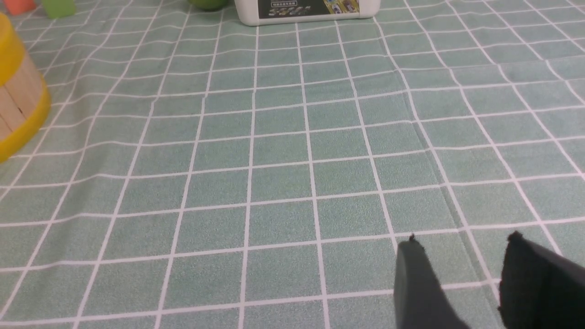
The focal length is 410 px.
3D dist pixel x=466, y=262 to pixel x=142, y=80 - 0.34 metres.
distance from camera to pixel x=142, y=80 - 0.41 metres.
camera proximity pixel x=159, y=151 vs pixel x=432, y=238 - Pixel x=432, y=238.
